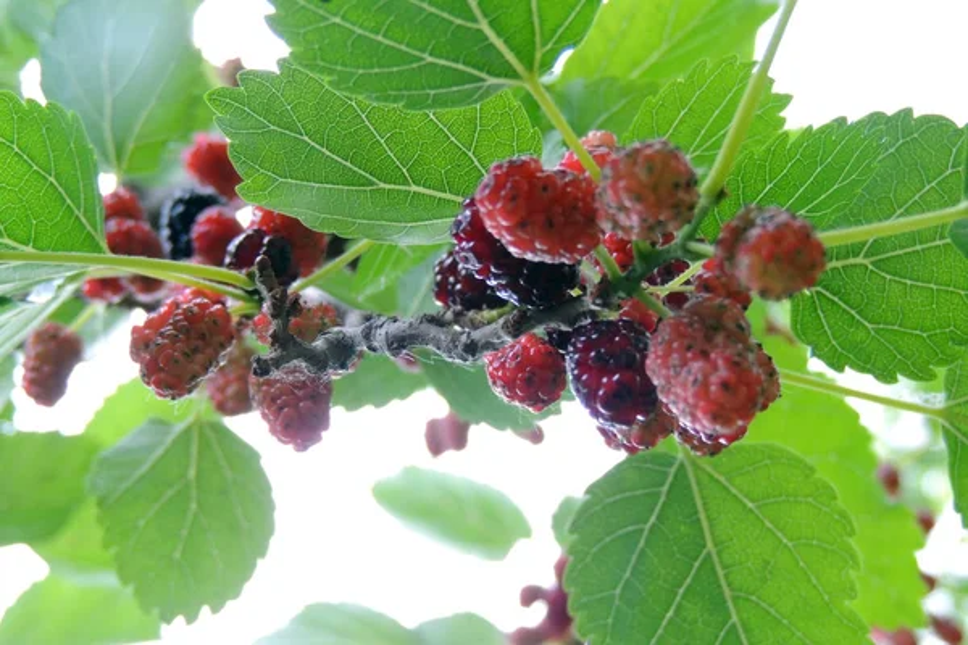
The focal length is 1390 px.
In this image, is the cluster of mulberries located at (x=633, y=339) narrower than 8 centimetres?
Yes
How wide does the hand have to open to take the unripe red mulberry located at (x=539, y=210) (centimetres)? Tell me briefly.
The unripe red mulberry located at (x=539, y=210) measures 1.3 centimetres across.
For the leaf stem located at (x=855, y=394) and the unripe red mulberry located at (x=539, y=210), whose distance to the camera is larger? Answer in a sentence.
Comparing the unripe red mulberry located at (x=539, y=210) and the leaf stem located at (x=855, y=394), the more distant object is the leaf stem.
